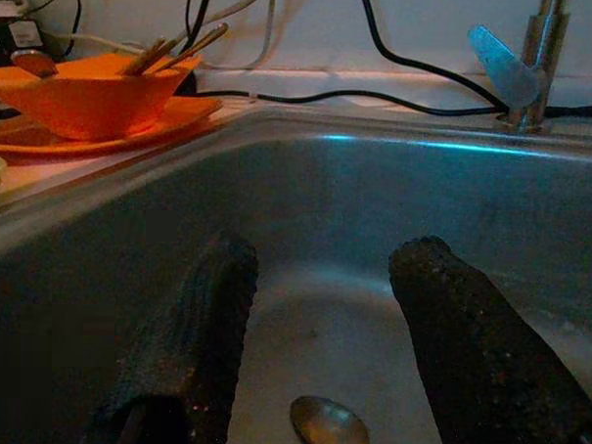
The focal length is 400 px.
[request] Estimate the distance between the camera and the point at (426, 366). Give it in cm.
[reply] roughly 8.5 centimeters
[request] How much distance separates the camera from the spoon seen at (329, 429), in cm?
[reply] roughly 29.6 centimeters
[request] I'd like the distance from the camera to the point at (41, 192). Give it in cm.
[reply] roughly 26.0 centimeters
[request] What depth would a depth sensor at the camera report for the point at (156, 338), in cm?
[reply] roughly 6.3 centimeters
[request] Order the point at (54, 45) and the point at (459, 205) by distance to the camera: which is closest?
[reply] the point at (459, 205)
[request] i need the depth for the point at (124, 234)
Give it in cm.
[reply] roughly 27.0 centimeters
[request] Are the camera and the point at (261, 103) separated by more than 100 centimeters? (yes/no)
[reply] no
